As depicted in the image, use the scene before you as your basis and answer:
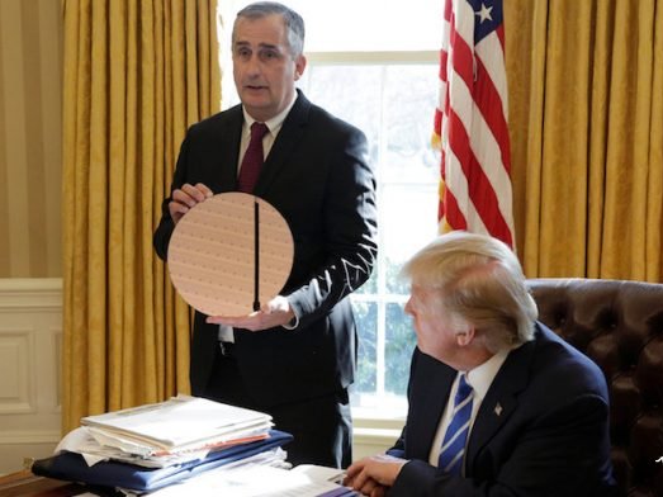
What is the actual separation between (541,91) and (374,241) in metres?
1.08

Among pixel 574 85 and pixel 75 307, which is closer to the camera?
pixel 574 85

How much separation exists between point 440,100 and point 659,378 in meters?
1.50

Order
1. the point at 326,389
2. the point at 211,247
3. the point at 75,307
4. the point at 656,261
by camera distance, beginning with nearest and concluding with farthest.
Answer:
the point at 211,247 → the point at 326,389 → the point at 656,261 → the point at 75,307

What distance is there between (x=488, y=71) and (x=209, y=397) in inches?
55.0

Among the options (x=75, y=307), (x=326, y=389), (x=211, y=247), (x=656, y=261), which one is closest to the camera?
(x=211, y=247)

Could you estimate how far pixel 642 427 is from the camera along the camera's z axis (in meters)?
1.68

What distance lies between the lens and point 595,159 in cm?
277

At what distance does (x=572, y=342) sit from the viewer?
1788 mm

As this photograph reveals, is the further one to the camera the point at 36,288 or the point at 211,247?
the point at 36,288

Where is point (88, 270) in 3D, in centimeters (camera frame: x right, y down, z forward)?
(-93, 9, 331)

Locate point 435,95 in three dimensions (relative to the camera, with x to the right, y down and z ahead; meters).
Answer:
(0.41, -0.60, 3.35)

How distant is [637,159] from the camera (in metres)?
2.71

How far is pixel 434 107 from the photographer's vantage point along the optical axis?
3.35 meters

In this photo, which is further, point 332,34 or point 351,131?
point 332,34

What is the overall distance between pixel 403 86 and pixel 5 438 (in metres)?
2.17

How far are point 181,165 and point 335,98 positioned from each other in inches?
53.4

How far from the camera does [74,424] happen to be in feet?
11.1

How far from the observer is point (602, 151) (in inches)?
109

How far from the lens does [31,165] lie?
11.5 feet

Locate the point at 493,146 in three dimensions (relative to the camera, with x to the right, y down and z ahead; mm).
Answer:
(525, -330, 2746)

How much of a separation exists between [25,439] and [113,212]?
1.07 meters

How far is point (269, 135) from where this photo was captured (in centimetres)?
205
